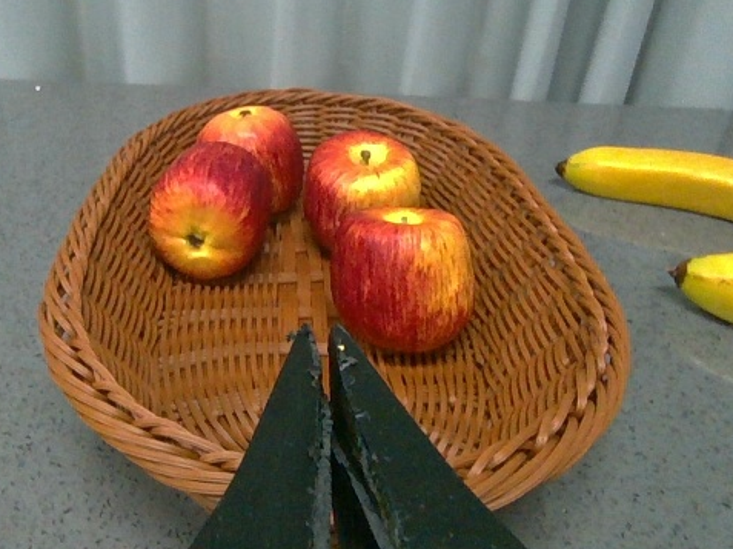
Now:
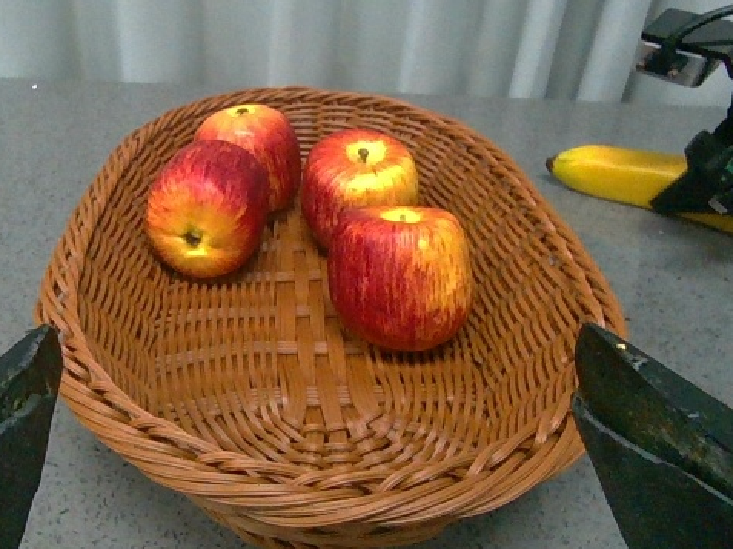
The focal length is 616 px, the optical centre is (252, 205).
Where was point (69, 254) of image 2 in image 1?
[73, 255]
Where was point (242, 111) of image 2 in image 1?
[244, 113]
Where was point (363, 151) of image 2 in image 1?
[365, 153]
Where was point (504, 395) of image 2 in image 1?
[506, 397]
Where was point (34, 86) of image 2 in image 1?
[37, 88]
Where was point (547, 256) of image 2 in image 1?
[549, 257]
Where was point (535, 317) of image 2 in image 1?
[537, 318]
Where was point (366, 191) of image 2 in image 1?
[368, 193]
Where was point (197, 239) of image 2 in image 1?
[200, 240]
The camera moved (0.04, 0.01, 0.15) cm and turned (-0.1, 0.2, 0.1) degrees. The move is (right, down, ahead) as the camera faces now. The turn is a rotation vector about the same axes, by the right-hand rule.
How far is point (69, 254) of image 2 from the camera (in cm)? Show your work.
Same point in image 1: (73, 255)
Lens distortion: small
Without the rotation = (73, 255) rotated by (0.1, -0.2, -0.1) degrees = (71, 254)
Disparity in x = 71 - 69 = 2 px, too small to triangulate
Depth by eye: about 27.1 cm
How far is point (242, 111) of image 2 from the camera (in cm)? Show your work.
Same point in image 1: (244, 113)
Lens distortion: small
Without the rotation = (244, 113) rotated by (0.1, -0.2, -0.1) degrees = (242, 112)
Disparity in y = 112 - 111 = 1 px, too small to triangulate
Depth by eye: about 38.5 cm
